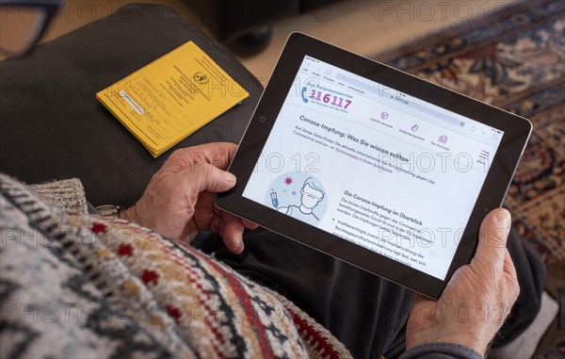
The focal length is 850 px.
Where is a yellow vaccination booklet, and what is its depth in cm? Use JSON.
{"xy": [171, 98], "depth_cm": 82.7}
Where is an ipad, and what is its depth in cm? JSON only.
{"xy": [372, 163], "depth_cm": 71.9}
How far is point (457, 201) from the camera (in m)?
0.71
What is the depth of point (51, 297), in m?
0.51
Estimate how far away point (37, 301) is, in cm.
50.5
